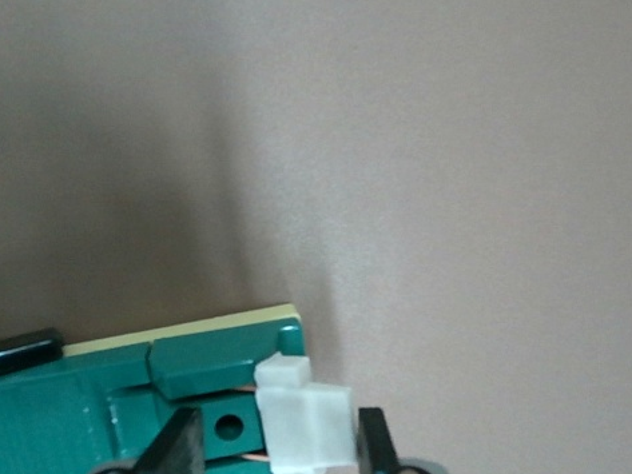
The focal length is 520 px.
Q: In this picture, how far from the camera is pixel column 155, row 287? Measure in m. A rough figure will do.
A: around 0.20 m
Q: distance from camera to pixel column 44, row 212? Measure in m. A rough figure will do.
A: around 0.19 m
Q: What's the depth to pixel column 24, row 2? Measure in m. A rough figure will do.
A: around 0.18 m
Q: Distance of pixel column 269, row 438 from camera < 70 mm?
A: no
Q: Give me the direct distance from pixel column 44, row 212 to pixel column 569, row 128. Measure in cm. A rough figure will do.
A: around 21 cm
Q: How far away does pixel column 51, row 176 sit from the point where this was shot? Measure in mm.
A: around 186 mm
